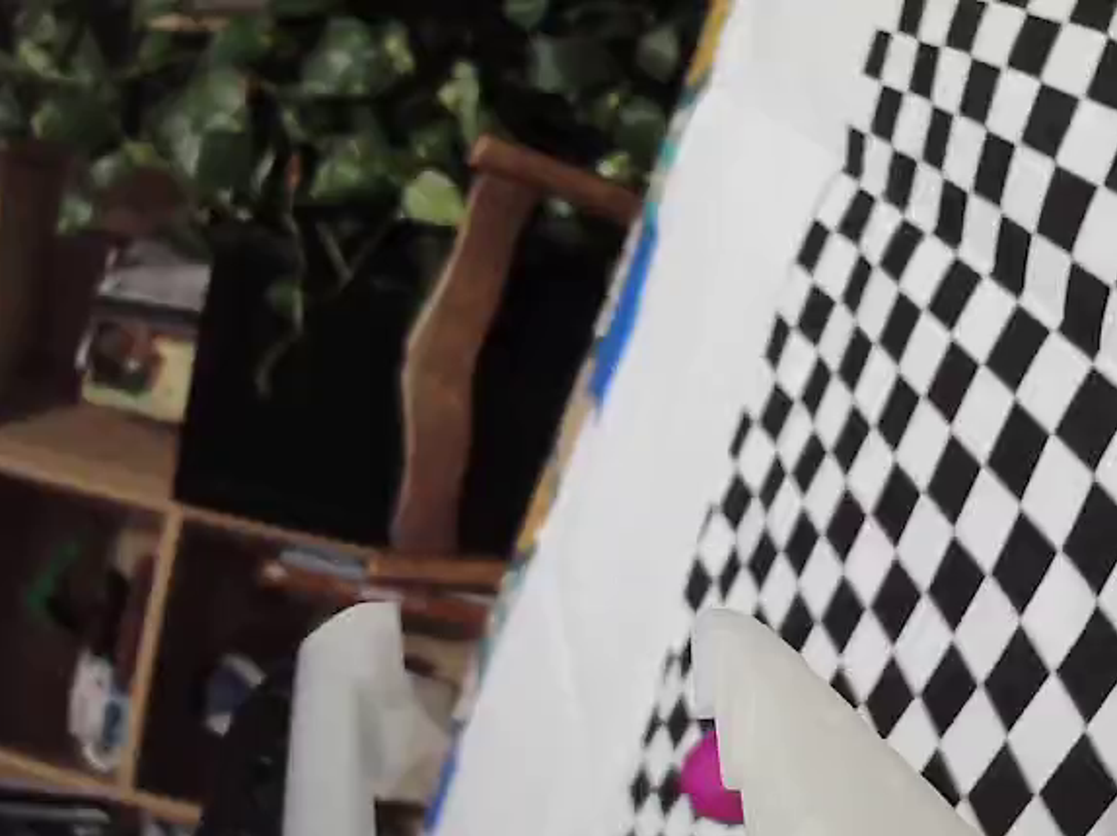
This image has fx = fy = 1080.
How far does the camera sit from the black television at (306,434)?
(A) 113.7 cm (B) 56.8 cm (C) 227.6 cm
A
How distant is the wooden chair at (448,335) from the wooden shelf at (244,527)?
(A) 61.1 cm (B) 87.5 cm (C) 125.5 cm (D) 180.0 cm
A
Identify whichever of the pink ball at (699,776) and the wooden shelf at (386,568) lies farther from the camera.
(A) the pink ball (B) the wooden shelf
B
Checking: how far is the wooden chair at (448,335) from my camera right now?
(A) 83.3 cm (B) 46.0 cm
A
